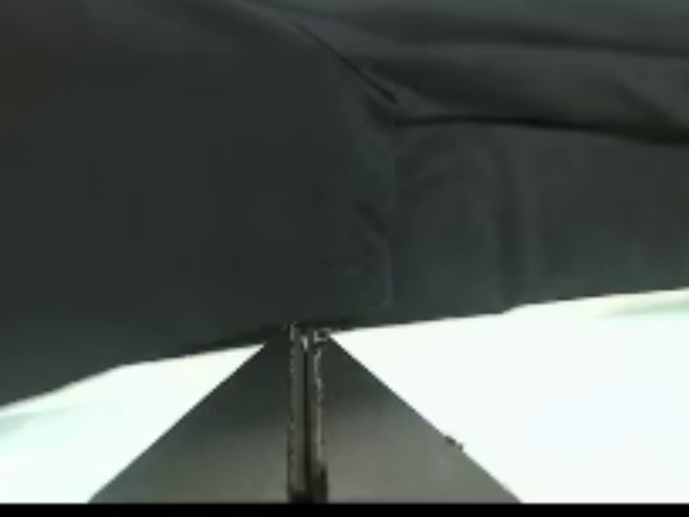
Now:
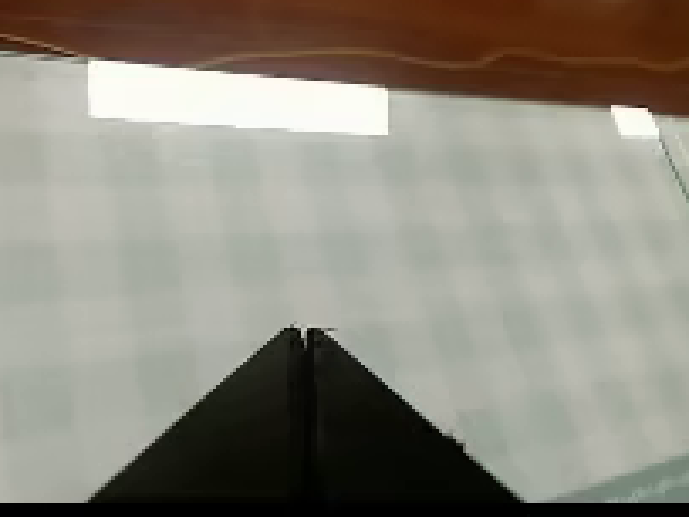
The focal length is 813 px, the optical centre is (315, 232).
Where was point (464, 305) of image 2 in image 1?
out of view
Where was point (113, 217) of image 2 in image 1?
out of view
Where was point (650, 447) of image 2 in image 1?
out of view
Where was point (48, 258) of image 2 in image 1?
out of view
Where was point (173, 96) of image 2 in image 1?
out of view
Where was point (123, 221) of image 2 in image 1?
out of view
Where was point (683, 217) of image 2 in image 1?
out of view
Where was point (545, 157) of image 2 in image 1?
out of view
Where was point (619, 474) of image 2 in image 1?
out of view
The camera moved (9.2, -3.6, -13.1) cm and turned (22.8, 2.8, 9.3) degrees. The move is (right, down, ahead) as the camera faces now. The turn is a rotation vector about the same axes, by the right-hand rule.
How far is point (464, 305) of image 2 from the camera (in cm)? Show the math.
Same point in image 1: out of view, so can't triangulate
Depth by eye ≈ 63.0 cm
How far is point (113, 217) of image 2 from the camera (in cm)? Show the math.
Same point in image 1: out of view, so can't triangulate
Depth by eye ≈ 50.9 cm
